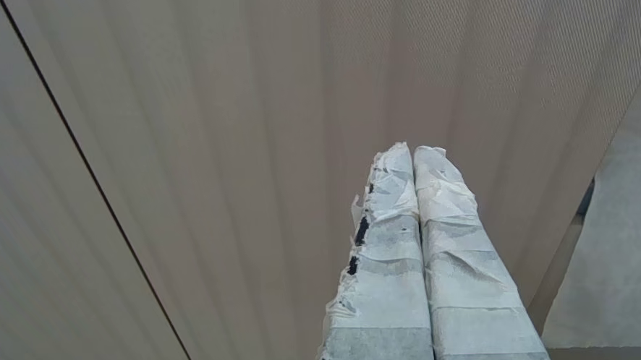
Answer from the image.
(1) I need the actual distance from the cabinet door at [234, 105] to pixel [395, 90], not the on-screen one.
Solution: About 0.113 m.
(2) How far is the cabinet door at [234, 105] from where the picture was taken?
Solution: About 0.340 m.
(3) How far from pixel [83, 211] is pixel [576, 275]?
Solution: About 0.479 m.
